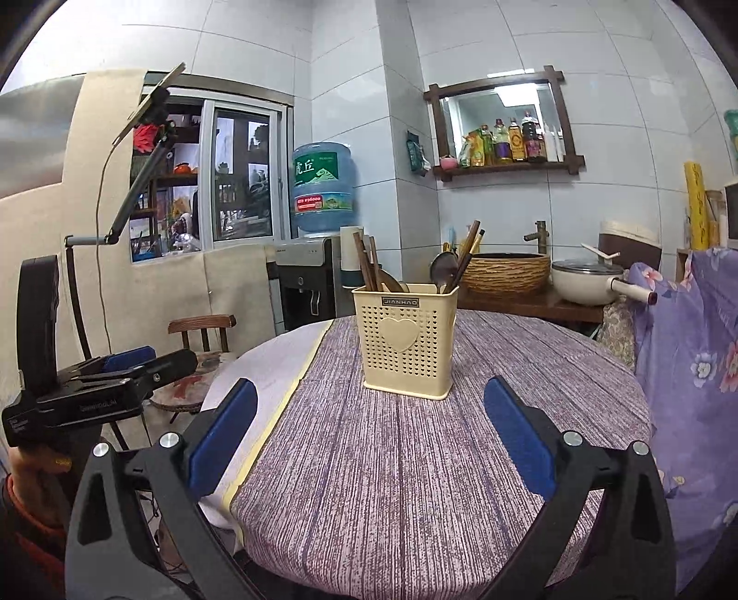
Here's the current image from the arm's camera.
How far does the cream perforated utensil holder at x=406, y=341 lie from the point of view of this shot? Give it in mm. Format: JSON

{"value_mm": 379}

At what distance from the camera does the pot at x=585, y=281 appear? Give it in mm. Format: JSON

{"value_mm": 681}

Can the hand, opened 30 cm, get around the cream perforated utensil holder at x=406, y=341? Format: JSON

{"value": true}

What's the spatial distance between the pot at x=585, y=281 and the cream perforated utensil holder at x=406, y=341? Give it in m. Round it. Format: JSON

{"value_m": 0.69}

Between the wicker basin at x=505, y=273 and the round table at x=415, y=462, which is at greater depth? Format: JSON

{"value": "wicker basin"}

